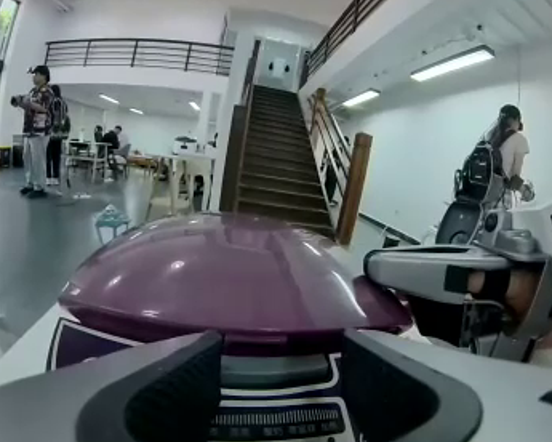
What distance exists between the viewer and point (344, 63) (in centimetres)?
315.9

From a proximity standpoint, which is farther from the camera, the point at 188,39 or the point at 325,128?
the point at 188,39

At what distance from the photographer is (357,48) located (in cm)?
273.6

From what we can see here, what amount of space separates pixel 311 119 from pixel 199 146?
2770 mm

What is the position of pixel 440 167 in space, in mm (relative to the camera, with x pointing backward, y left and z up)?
(-2866, -2245, 722)

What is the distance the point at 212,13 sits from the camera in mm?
5221

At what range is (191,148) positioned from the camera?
5.364m

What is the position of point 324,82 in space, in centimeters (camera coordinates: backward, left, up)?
(-406.0, -89.0, 257.8)

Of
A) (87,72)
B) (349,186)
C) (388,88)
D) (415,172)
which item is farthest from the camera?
(87,72)

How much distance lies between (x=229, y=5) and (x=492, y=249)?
26.164 feet

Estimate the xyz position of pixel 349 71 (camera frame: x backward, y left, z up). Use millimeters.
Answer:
(-3362, -1167, 2378)

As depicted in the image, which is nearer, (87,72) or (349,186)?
(349,186)

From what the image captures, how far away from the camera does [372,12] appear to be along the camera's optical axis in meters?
2.428

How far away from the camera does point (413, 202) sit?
337.1 cm

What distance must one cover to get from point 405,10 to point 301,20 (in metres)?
5.266

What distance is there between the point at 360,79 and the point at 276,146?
6.496 feet

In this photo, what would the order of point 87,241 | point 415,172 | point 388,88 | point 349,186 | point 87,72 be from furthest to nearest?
point 87,72
point 388,88
point 415,172
point 349,186
point 87,241

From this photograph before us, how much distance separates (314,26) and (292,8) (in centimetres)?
79.8

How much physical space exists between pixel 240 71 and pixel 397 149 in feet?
9.815

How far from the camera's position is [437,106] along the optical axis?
9.518 ft

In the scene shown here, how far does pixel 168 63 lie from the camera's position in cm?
526.5

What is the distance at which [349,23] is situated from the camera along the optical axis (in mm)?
3255

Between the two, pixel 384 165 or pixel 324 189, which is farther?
pixel 384 165
